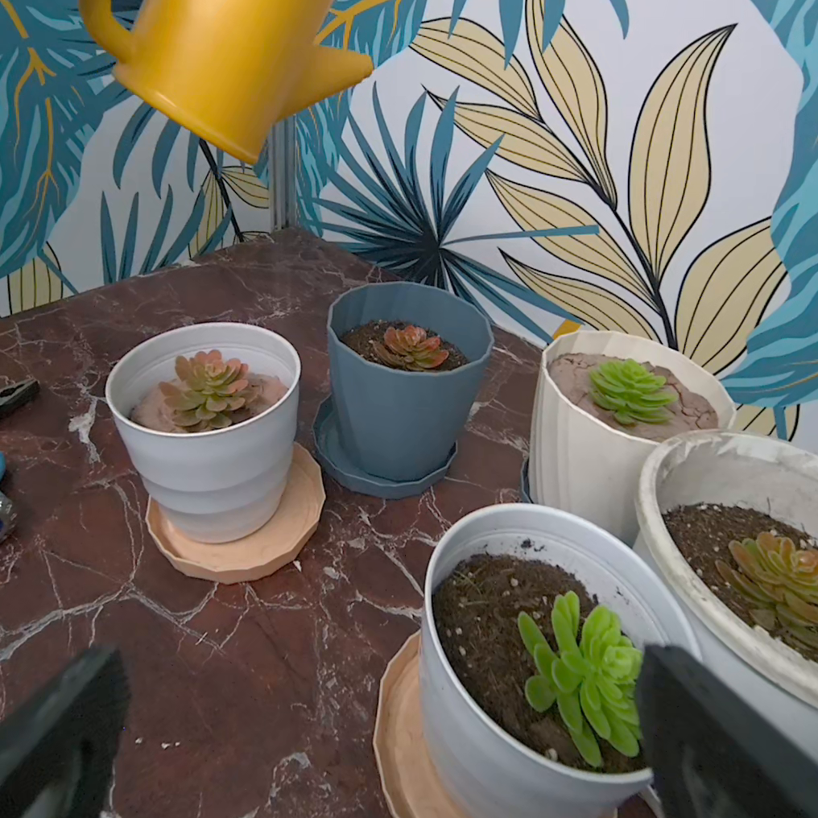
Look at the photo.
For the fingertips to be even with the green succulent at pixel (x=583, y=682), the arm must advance 3.7 inches.
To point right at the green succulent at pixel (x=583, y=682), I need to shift 3.5 inches to the right and 5.4 inches down.
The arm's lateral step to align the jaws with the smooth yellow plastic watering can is 3.2 inches to the left.
